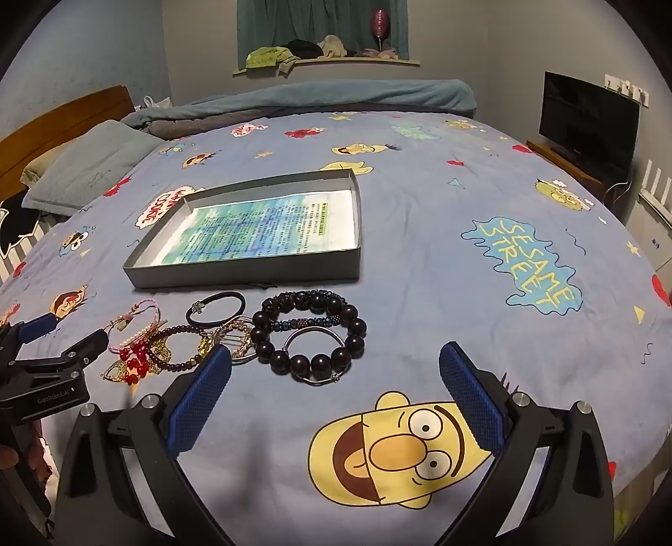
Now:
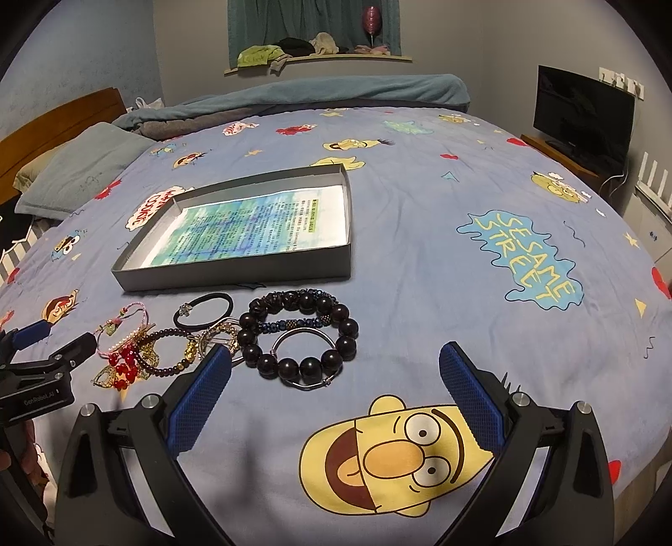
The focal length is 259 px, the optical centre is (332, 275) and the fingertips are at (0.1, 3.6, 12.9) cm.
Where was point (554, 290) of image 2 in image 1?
[553, 296]
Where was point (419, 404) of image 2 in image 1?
[422, 400]
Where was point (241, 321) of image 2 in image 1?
[254, 319]
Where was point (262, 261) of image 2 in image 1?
[273, 262]
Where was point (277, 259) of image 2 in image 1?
[288, 261]
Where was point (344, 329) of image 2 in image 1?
[353, 328]
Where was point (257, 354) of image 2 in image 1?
[269, 350]
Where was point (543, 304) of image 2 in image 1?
[543, 309]
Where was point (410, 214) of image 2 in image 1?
[417, 219]
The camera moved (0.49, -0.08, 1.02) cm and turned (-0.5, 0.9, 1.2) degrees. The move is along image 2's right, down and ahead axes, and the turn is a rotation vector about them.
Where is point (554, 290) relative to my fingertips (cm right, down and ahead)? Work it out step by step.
In image 1: (553, 296)
Lens distortion: too large to triangulate
Estimated depth ≈ 19.3 cm
Right of the camera ≈ 22.8 cm
Down from the camera ≈ 1.6 cm
From the fingertips = (right, down, depth) − fingertips = (22.8, 1.6, 19.3) − (0.1, 3.6, 12.9) = (22.7, -2.0, 6.4) cm
Between the fingers? no
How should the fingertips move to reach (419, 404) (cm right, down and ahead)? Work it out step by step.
In image 1: (422, 400)
Lens distortion: too large to triangulate
Estimated depth ≈ 14.7 cm
Right of the camera ≈ 5.6 cm
Down from the camera ≈ 8.5 cm
From the fingertips = (right, down, depth) − fingertips = (5.6, 8.5, 14.7) − (0.1, 3.6, 12.9) = (5.5, 4.9, 1.8) cm
Between the fingers? no
